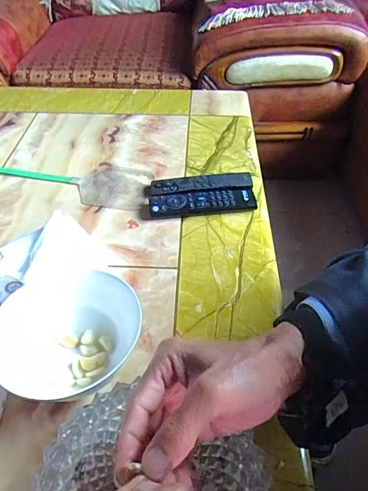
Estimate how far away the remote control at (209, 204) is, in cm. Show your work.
Edges: (148, 208), (255, 197)
True span parallel to the image plane ≈ 16.4 cm
Span in the image = sqrt((255 - 148)^2 + (208 - 197)^2) = 108 px
Focal length ≈ 380 px
Depth = focal length * true span / span in the image = 380 * 16.4 / 108 = 57.7 cm
